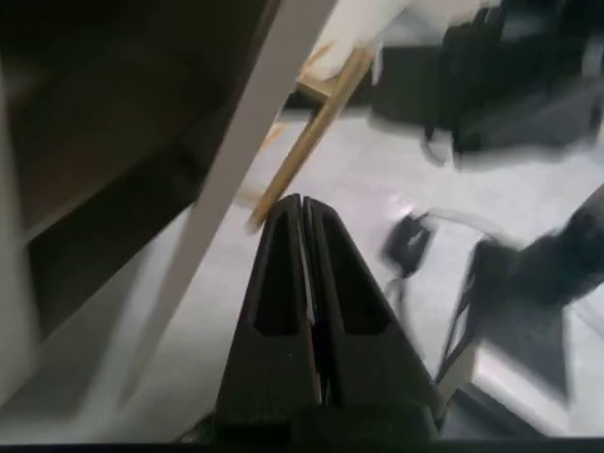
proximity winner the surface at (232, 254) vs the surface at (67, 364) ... the surface at (67, 364)
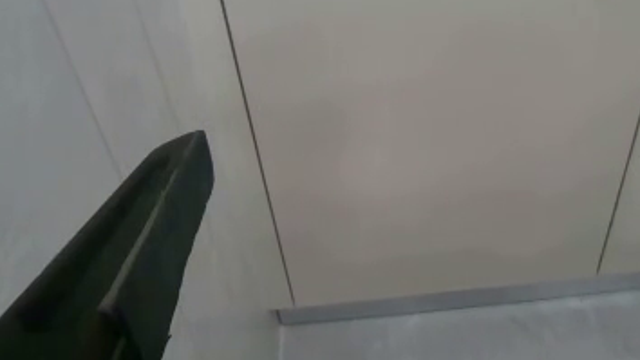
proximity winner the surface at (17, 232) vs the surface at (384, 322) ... the surface at (17, 232)
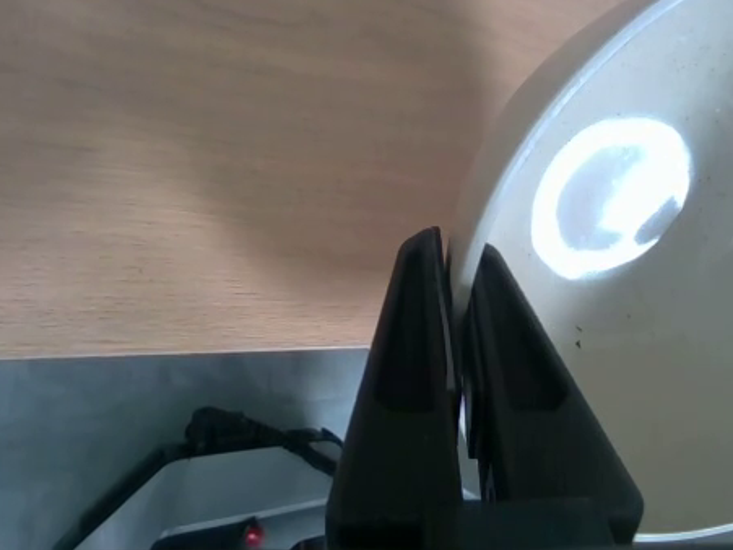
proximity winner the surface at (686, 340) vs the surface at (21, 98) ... the surface at (21, 98)
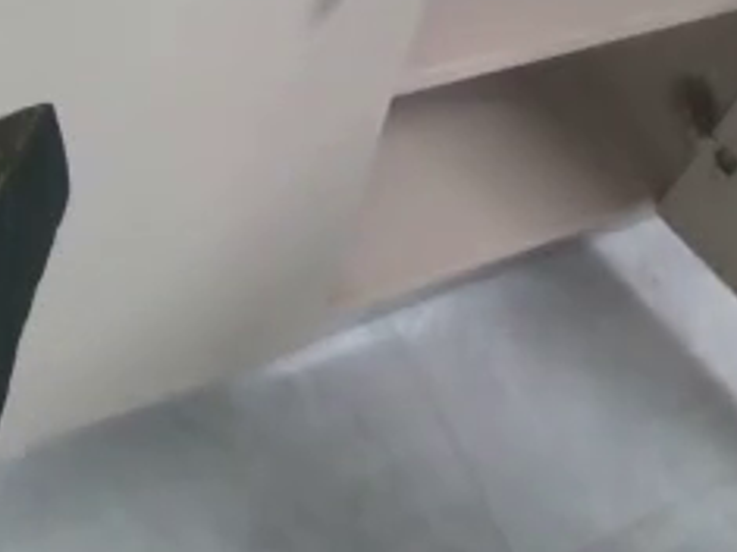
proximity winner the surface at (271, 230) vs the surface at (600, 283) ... the surface at (271, 230)
